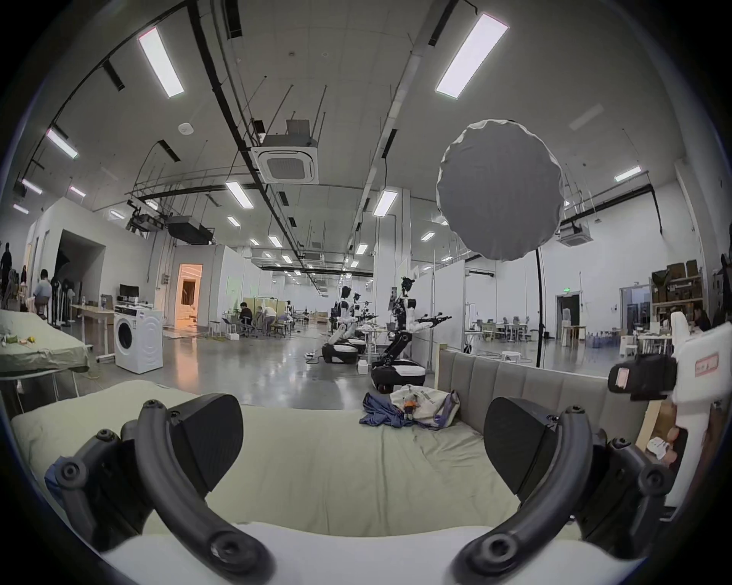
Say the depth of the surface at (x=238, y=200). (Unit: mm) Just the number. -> 4148
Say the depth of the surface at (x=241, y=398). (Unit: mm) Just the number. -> 1998
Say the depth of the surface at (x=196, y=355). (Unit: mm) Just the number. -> 3219
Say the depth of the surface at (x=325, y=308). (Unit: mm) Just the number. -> 7916
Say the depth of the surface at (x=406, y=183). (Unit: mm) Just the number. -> 6308
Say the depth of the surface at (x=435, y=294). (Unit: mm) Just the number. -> 3600
